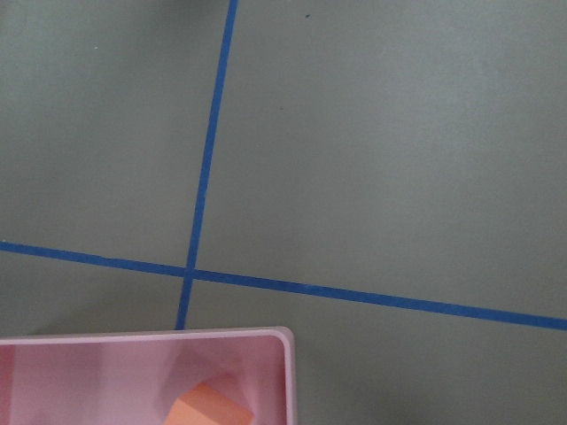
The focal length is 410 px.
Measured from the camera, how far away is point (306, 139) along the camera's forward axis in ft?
1.425

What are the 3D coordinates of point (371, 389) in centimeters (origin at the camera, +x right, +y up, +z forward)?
(8.3, -16.9, 38.8)

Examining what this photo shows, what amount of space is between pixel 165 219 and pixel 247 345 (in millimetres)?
160

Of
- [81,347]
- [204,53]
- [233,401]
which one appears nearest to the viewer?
[233,401]

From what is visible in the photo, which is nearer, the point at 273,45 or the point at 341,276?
the point at 341,276

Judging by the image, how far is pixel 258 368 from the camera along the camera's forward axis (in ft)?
1.318

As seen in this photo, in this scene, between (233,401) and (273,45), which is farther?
(273,45)

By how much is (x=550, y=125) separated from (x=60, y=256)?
0.531 meters

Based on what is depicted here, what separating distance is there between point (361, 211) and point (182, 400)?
0.241 metres

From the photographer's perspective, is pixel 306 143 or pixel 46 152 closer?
pixel 306 143

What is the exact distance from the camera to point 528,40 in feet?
1.367

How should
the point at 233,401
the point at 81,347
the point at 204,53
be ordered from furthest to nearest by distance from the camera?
the point at 204,53 → the point at 81,347 → the point at 233,401

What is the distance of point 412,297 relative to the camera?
39.5 cm

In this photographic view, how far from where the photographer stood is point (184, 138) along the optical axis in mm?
454

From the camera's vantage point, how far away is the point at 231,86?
456mm

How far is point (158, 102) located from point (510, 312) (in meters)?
0.426

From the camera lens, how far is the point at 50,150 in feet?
1.561

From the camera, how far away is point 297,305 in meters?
0.409

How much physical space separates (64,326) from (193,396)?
0.177m

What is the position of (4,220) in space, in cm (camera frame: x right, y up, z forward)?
(-32.2, -1.2, 47.0)

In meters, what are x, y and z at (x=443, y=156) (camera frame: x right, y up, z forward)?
(0.161, 0.055, 0.411)

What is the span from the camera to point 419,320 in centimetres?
39.1

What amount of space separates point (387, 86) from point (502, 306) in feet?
0.807
